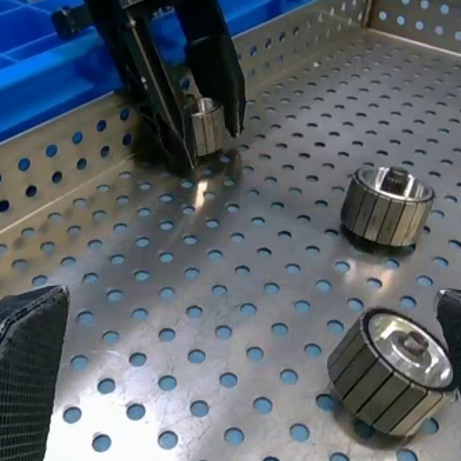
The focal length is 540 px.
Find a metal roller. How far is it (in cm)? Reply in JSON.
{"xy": [389, 366], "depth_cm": 15.4}
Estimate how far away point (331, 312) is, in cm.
20.7
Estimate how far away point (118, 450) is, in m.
0.168
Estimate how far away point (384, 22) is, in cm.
41.0
